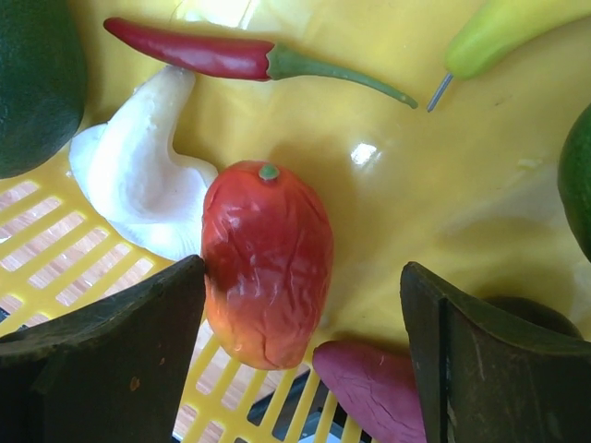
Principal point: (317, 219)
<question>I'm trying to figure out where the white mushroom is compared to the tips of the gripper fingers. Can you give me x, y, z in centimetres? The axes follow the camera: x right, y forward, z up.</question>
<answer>(-6.0, 0.2, 3.1)</answer>
